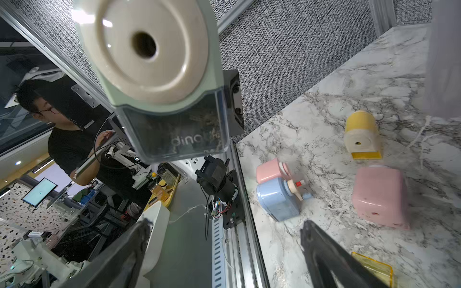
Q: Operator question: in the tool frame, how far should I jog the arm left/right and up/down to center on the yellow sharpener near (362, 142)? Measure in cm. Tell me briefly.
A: It's 26.1cm right and 5.3cm down in the gripper's frame.
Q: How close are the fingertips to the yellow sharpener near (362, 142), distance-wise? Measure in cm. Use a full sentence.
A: The gap between the jaw tips and the yellow sharpener near (362, 142) is about 34.1cm.
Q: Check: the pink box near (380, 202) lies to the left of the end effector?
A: no
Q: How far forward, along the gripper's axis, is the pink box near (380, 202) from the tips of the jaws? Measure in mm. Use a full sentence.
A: To be level with the pink box near (380, 202), the gripper must still advance 103mm.
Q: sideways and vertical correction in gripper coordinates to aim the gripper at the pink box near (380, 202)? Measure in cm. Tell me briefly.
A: You'd move 21.5cm right and 8.4cm down.
